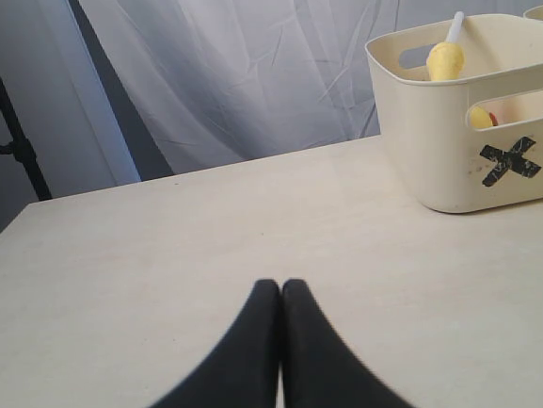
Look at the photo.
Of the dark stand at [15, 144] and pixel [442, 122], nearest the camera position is pixel [442, 122].
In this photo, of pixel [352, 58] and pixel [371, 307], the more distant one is pixel [352, 58].
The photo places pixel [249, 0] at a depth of 29.1 inches.
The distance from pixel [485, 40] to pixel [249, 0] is 14.3 inches.
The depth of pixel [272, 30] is 30.0 inches.
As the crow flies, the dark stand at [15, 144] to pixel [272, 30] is 18.5 inches.
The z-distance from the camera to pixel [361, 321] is 14.9 inches.
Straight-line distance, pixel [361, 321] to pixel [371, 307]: 0.7 inches.
